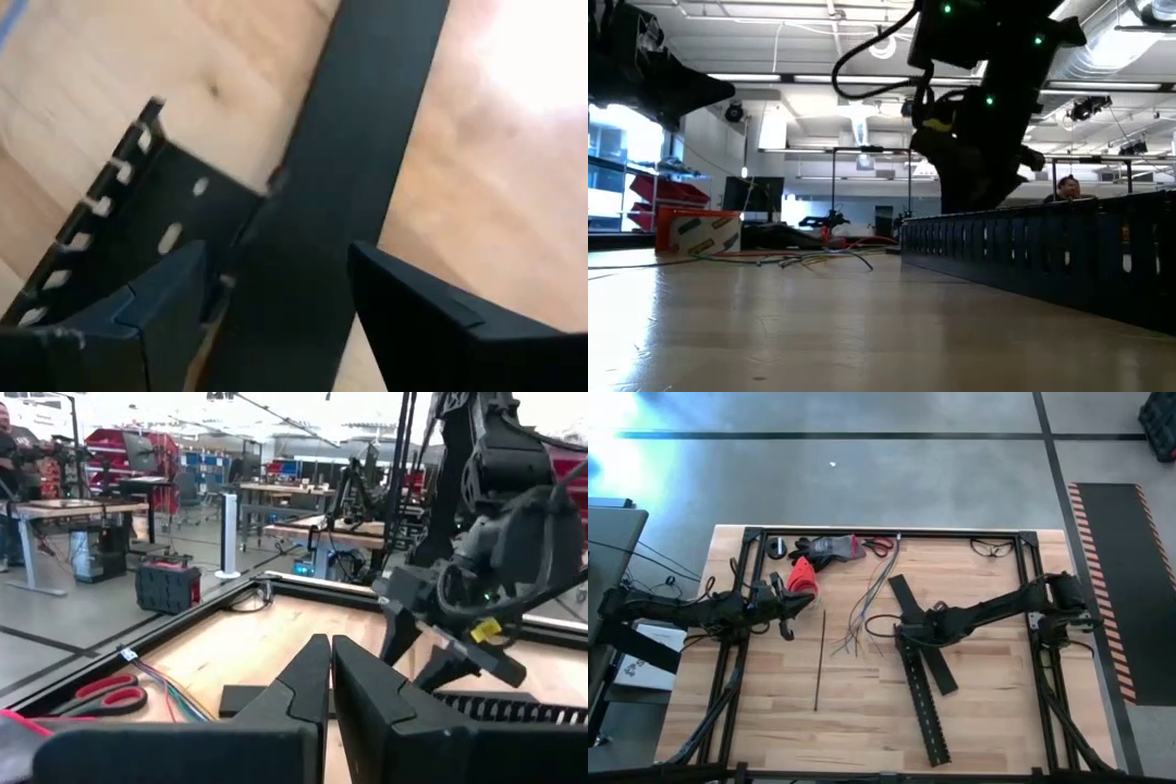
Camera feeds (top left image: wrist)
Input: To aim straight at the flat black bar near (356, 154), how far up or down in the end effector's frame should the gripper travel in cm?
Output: up 2.0
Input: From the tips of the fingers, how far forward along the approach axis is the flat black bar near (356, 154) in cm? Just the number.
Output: 5.2
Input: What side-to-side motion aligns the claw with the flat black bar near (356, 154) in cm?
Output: right 3.6
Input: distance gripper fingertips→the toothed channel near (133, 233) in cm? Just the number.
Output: 6.5
